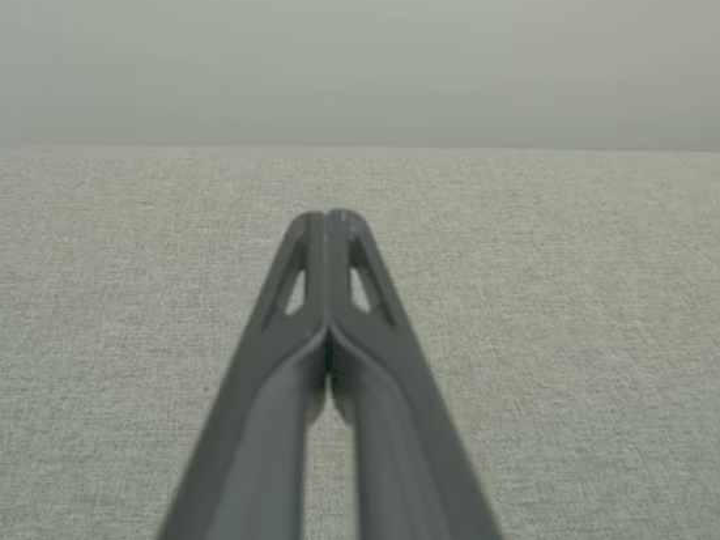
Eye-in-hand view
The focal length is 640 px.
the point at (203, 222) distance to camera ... 35.9 cm
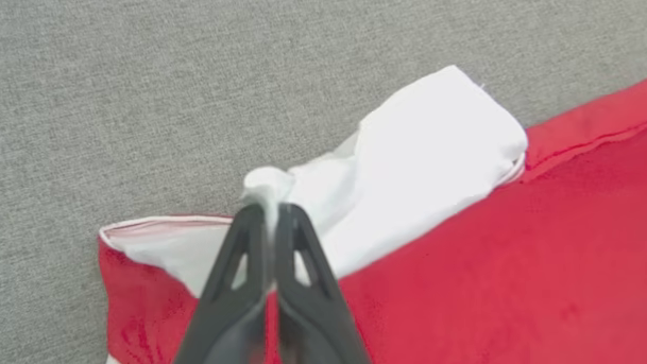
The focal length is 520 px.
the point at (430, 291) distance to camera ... 24.7 cm
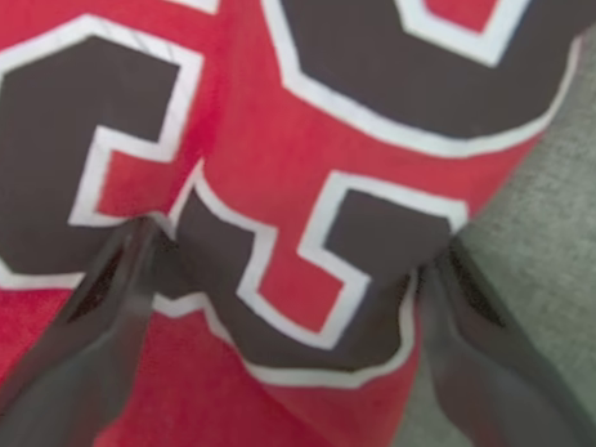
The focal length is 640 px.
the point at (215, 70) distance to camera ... 9.4 cm
